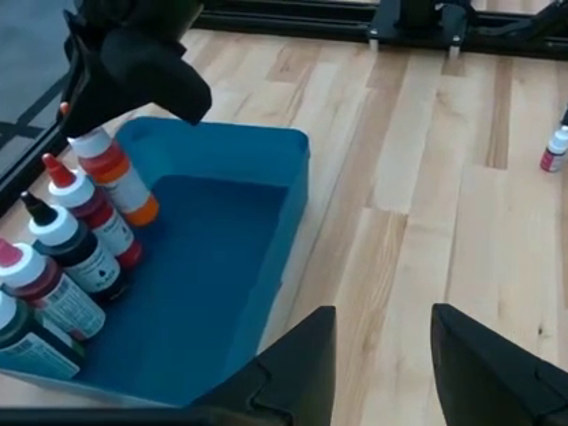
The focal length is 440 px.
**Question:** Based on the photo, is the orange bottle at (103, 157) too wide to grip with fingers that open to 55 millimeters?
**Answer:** No.

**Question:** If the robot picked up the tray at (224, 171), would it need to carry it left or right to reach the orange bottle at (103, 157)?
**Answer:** Left.

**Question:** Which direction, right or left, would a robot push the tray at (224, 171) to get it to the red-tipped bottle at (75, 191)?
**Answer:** Left.

